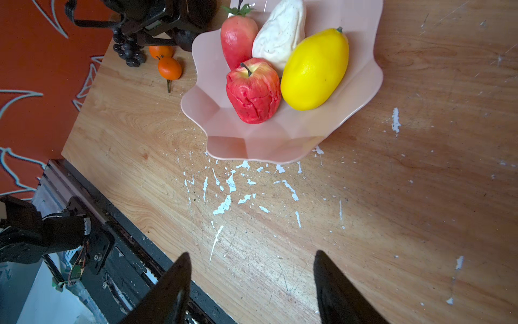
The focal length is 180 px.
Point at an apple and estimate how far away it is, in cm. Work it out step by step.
Position in the image: (252, 81)
Opposite edges: (231, 103), (279, 78)
Apparent size = √((279 − 231)² + (103 − 78)²) = 54 px
Physical size ≈ 6.7 cm
Depth = focal length × physical size ÷ apparent size = 180 × 6.7 ÷ 54 = 22.3 cm
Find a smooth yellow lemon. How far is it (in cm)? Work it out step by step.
Position in the image: (315, 68)
Opposite edges: (293, 51), (339, 82)
Apparent size = √((339 − 293)² + (82 − 51)²) = 55 px
Physical size ≈ 5.9 cm
Depth = focal length × physical size ÷ apparent size = 180 × 5.9 ÷ 55 = 19.3 cm
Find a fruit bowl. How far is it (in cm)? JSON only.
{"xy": [278, 141], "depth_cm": 23.3}
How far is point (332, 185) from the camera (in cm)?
22.4
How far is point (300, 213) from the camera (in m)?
0.232
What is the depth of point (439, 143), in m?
0.191
